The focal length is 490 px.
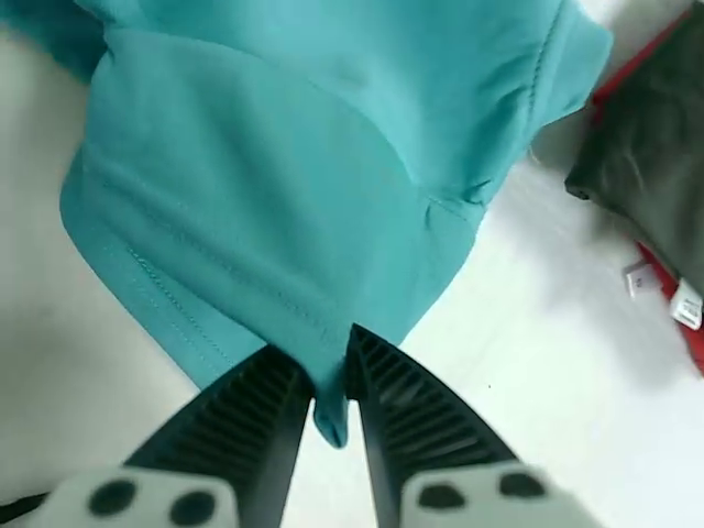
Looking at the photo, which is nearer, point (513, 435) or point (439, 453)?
point (439, 453)

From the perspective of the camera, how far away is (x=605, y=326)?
0.811 feet

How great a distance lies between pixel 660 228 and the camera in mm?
196

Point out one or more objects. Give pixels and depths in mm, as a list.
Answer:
- dark folded shirt [659, 142]: 196 mm

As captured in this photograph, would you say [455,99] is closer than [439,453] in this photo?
No

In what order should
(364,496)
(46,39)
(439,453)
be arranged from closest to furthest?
(439,453) → (46,39) → (364,496)

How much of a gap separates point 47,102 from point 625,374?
284mm

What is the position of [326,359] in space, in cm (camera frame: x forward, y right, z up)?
(12.3, -0.9, -2.3)

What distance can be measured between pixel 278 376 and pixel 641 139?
0.172m

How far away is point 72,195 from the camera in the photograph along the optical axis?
18.2cm

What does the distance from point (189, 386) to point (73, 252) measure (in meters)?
0.070

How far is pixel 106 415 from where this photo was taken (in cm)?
19.9

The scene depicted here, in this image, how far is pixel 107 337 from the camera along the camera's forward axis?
19.7 centimetres

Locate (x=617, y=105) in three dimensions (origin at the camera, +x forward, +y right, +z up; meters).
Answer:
(0.207, 0.106, 0.066)

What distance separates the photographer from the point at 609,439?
25.4cm

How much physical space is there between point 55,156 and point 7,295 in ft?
0.183

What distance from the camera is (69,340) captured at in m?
0.194

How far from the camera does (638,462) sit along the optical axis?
259 millimetres
